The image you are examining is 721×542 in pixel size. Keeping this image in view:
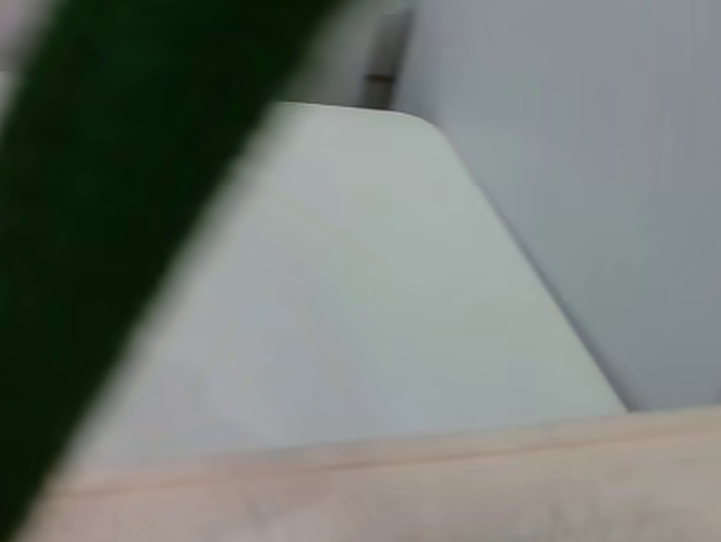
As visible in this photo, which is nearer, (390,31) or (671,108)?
(671,108)

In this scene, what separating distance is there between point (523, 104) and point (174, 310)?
0.245 meters

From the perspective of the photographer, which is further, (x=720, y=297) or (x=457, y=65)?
(x=457, y=65)

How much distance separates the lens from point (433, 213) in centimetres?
61.0

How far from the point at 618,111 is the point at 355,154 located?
6.78 inches

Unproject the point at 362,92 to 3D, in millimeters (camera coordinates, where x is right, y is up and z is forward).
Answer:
(1, 124, 752)

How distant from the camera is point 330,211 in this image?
0.585m

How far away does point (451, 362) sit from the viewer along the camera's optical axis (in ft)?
1.653

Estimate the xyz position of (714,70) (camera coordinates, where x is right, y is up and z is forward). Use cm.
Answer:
(15.4, 8.7, 46.7)

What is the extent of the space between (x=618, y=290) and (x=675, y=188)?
0.212ft

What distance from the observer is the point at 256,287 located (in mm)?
513

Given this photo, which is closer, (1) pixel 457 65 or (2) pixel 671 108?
(2) pixel 671 108

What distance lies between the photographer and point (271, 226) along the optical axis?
55.9 centimetres

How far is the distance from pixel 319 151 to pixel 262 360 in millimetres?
197

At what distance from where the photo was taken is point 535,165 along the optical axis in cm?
60.2

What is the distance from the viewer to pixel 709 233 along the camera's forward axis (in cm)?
47.1

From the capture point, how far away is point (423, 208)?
2.009 ft

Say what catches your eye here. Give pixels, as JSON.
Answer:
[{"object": "handle", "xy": [90, 290]}]
